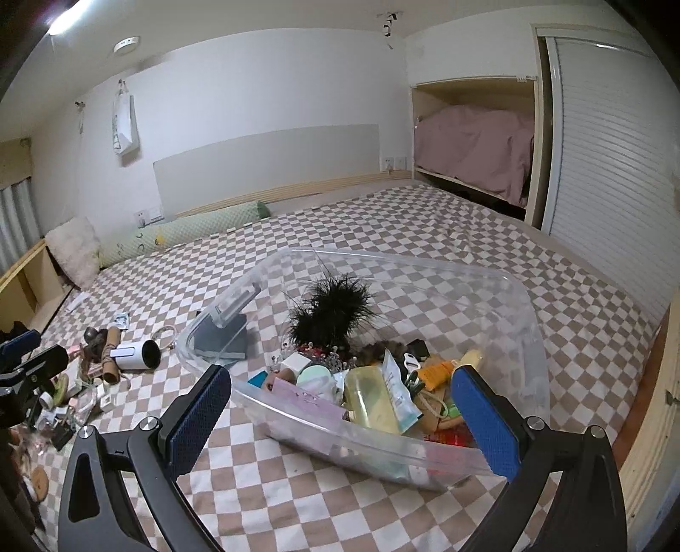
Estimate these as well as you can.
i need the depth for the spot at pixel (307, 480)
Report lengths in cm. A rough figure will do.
29 cm
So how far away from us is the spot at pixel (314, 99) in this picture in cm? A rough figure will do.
101 cm
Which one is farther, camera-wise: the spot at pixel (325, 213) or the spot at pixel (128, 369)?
the spot at pixel (325, 213)
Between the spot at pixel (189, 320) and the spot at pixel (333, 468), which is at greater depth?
the spot at pixel (189, 320)
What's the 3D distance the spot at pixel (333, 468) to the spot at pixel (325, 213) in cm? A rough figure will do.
98 cm
